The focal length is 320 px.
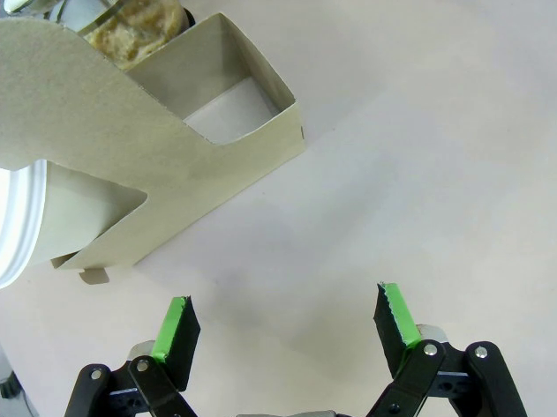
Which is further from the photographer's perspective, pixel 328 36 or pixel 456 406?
pixel 328 36

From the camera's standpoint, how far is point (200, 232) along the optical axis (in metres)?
0.254

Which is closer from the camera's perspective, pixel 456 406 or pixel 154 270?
pixel 456 406

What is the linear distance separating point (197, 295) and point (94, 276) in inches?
4.27

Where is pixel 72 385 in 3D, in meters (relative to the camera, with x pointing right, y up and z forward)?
(-0.221, -0.189, 0.254)

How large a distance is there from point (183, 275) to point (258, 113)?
0.148 m

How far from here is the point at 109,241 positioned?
19.0cm

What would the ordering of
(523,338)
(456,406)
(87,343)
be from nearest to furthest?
(456,406)
(523,338)
(87,343)

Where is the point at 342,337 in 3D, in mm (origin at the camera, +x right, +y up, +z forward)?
(49, -99, 229)

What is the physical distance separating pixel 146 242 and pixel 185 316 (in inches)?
4.66

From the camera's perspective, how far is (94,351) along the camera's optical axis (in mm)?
255

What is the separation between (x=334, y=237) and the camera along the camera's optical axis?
0.785 ft

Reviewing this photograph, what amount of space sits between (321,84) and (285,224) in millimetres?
122

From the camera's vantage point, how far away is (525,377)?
198mm

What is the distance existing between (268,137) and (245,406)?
214 mm

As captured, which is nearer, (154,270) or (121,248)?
(121,248)

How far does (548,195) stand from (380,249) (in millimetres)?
174

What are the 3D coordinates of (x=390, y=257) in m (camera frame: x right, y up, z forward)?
(0.085, -0.037, 0.232)

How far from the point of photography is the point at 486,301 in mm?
215

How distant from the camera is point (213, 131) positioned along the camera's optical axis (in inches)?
10.32

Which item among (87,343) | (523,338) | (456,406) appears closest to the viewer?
(456,406)

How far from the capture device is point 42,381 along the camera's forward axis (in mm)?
260

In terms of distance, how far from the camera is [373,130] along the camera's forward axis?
245 mm
